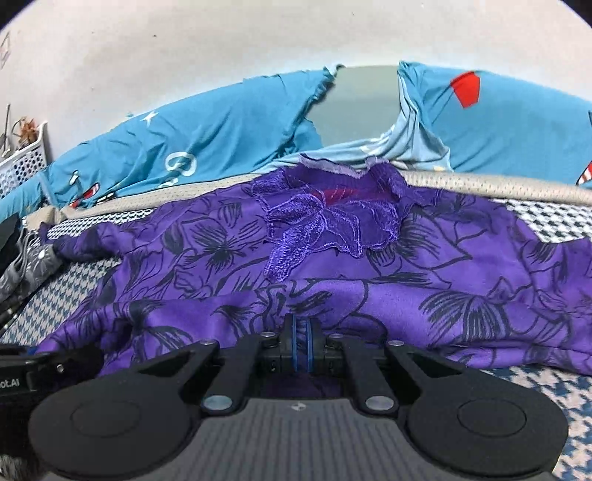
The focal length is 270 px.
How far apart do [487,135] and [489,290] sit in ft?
0.872

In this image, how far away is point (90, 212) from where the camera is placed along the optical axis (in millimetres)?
508

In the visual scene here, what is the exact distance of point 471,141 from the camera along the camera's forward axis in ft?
0.993

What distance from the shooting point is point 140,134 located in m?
0.439

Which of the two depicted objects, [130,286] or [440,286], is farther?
[130,286]

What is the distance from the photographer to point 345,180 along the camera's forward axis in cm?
31.6

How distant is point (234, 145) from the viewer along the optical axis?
0.399 m

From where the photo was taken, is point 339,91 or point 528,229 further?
point 339,91

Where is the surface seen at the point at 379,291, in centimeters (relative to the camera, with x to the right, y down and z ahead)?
(4.8, 2.1, 15.8)

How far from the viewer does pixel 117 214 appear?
48.1 cm

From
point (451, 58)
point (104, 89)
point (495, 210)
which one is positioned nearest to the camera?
point (495, 210)

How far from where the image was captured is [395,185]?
0.871 ft

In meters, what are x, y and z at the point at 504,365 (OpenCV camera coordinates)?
(0.124, 0.065, 0.122)

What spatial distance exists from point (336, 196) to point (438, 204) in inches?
4.39

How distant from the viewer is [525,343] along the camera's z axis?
12.1 cm

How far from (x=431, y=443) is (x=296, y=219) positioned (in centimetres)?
26.8

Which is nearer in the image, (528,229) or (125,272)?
(528,229)

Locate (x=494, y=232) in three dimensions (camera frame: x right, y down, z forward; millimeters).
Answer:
(162, -20, 185)

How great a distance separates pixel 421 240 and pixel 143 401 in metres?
0.222

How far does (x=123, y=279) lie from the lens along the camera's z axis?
0.281 m

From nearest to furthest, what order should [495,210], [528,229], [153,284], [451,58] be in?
[528,229] < [495,210] < [153,284] < [451,58]

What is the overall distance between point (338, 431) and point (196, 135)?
0.468 m

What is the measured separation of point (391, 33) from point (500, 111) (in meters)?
0.212
